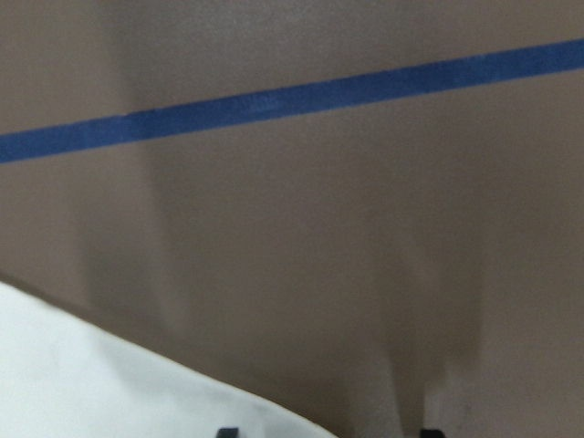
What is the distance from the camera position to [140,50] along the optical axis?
0.149 m

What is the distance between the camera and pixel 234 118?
0.496ft

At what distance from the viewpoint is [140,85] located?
15.0 centimetres

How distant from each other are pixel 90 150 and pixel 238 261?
67mm

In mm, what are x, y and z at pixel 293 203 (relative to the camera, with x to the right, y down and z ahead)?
(0, -5, 154)

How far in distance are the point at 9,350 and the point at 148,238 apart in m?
0.069

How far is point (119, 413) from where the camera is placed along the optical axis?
16.0 cm

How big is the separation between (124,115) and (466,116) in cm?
12.2

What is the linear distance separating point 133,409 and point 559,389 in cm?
16.2

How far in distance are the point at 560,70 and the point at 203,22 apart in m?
0.128

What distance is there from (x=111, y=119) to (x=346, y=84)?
3.34 inches

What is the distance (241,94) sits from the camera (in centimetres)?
15.0

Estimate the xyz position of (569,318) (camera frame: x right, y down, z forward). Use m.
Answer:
(0.103, 0.037, 0.157)

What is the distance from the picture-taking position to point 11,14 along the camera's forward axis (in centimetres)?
14.9

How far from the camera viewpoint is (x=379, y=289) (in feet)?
0.513

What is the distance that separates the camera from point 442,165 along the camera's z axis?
0.499 feet

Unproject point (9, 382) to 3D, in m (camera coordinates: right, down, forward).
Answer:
(-0.108, 0.063, 0.160)

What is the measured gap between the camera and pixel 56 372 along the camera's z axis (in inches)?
6.27
